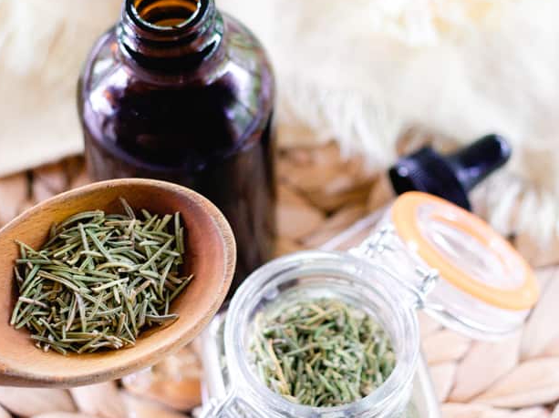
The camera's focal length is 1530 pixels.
**Question:** What would a ruler say the glass jar lid seen at column 454, row 266 is, lengthwise in centimetres? Return JSON.
**Answer:** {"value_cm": 5}

**Question:** Could you estimate how far the orange rubber gasket seen at column 475, row 231 is from the camera in centimetres? Return JSON.
**Answer:** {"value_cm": 42}

**Question:** What's the physical length of the orange rubber gasket seen at column 475, row 231 in centimetres? Return JSON.
**Answer:** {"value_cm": 5}

**Question:** Find the real distance, not the image one, between the orange rubber gasket seen at column 475, row 231 and the glass jar lid seen at column 454, row 266. (in centimetres) Return JSON.
**Answer:** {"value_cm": 2}

